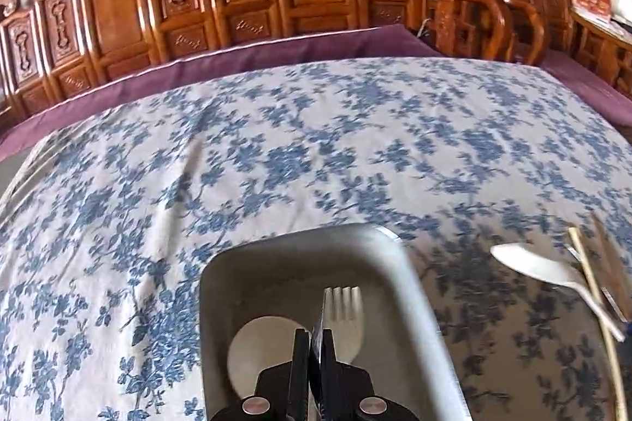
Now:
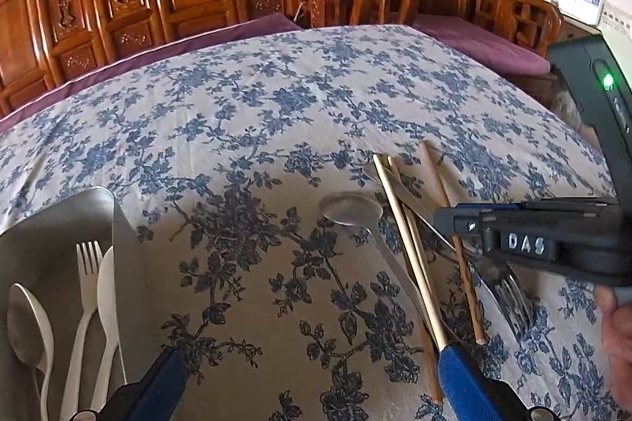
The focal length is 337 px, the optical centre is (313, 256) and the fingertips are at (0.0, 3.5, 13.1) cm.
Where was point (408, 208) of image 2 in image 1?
[599, 286]
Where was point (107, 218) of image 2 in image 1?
[379, 260]
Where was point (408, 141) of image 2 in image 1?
[584, 212]
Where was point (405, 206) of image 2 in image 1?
[598, 284]
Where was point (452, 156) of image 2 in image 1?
[614, 232]
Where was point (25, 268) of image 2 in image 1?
[232, 289]
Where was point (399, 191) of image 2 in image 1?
[592, 268]
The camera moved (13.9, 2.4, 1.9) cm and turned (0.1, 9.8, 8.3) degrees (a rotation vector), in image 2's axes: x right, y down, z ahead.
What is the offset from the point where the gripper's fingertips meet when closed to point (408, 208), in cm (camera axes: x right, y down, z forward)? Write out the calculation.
Same point in image 1: (599, 286)
Lens distortion: too large to triangulate
Depth ≈ 23.3 cm
Right of the camera ≈ 6.8 cm
Down from the camera ≈ -3.4 cm
Offset = (right, down, depth) - fingertips = (6.8, -3.4, 23.3) - (0.0, 3.5, 13.1) = (6.8, -6.9, 10.2) cm
Is that point where the fingertips would close? no
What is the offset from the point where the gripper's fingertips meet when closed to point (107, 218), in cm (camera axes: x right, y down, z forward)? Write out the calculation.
Same point in image 1: (379, 260)
Lens distortion: too large to triangulate
Depth ≈ 19.7 cm
Right of the camera ≈ -14.0 cm
Down from the camera ≈ -2.6 cm
Offset = (right, down, depth) - fingertips = (-14.0, -2.6, 19.7) - (0.0, 3.5, 13.1) = (-14.0, -6.1, 6.6) cm
Is that point where the fingertips would close? no
